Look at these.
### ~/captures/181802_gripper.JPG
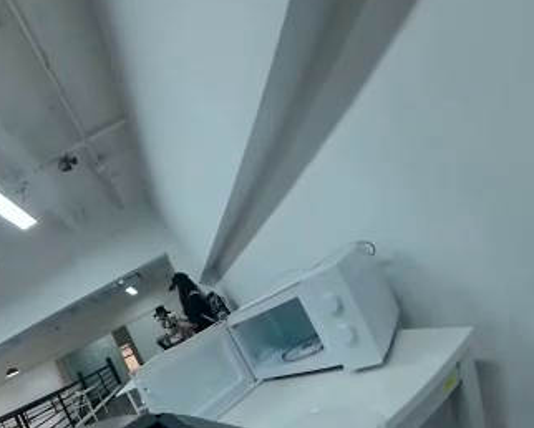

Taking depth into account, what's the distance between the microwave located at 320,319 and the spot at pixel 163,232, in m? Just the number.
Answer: 3.38
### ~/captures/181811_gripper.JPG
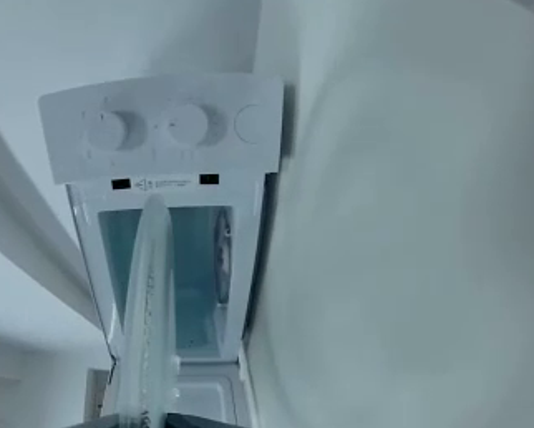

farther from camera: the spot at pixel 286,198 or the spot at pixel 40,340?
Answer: spot at pixel 40,340
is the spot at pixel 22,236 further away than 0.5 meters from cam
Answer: Yep.
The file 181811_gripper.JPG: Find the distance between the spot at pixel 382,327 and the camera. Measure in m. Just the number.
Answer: 0.15
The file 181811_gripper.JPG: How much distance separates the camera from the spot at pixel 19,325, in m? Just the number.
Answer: 1.03
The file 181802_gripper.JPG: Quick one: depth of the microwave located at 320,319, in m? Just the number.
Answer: 0.62
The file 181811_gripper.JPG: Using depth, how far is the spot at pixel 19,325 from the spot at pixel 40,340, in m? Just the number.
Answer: 0.64
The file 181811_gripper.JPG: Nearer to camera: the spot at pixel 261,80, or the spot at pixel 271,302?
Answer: spot at pixel 261,80
